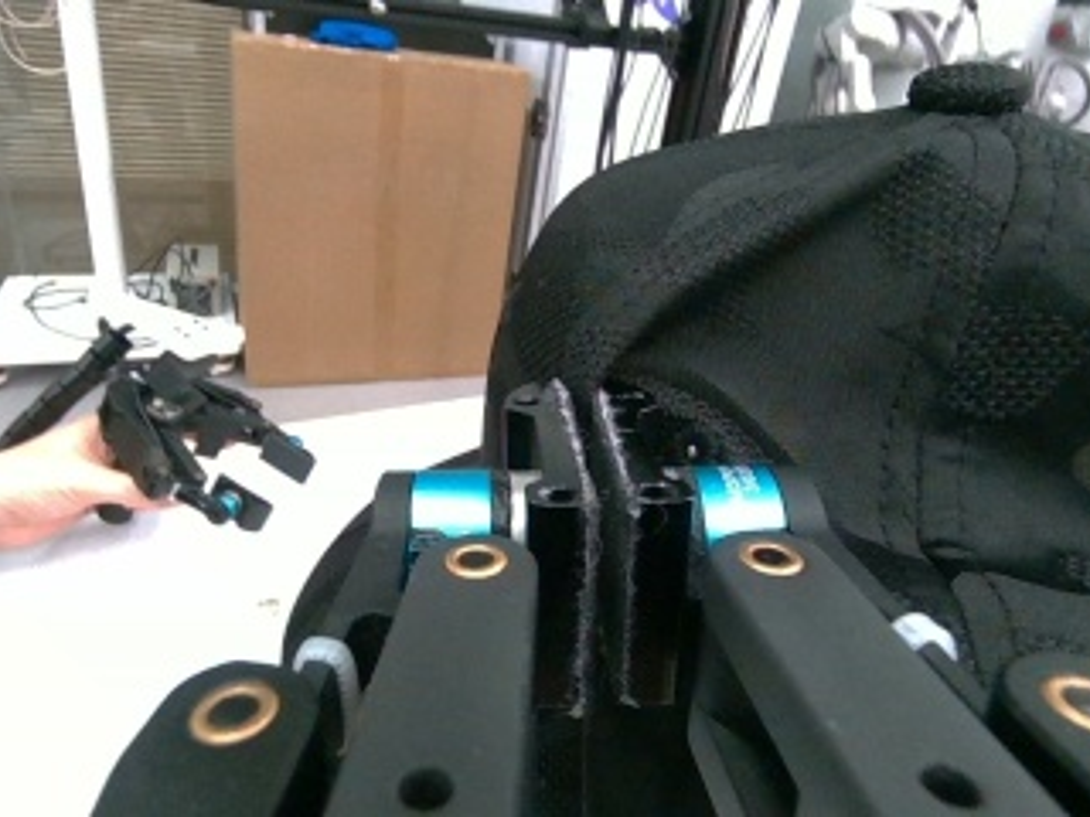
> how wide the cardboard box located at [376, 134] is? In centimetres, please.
72.1
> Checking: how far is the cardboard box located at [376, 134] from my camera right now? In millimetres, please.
1826
